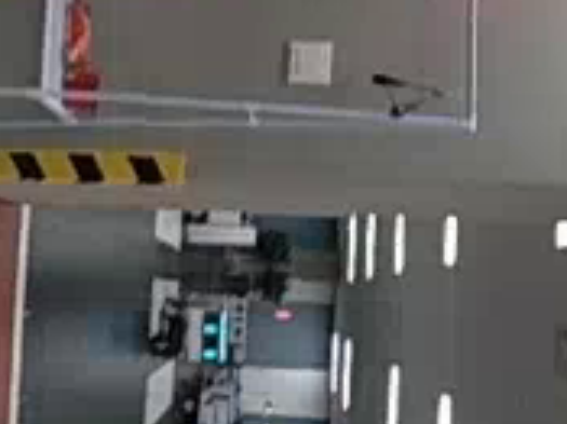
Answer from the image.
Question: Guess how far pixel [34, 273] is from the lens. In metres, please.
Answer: about 3.18 m

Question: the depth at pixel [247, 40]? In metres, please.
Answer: about 2.16 m

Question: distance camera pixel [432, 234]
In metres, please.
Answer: about 7.30 m

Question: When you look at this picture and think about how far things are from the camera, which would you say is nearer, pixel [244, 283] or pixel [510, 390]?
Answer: pixel [510, 390]

